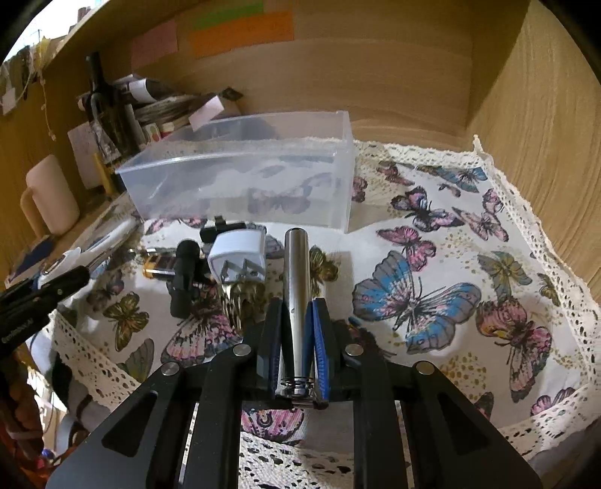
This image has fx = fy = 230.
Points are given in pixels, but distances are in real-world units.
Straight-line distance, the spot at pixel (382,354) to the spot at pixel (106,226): 36 cm.
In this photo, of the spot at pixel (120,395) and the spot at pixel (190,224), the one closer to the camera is the spot at pixel (120,395).
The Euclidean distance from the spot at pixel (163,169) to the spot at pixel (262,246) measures 14 cm.
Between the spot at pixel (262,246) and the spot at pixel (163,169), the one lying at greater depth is the spot at pixel (163,169).
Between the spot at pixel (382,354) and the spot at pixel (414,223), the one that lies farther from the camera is the spot at pixel (414,223).
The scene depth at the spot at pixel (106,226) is 25 cm.
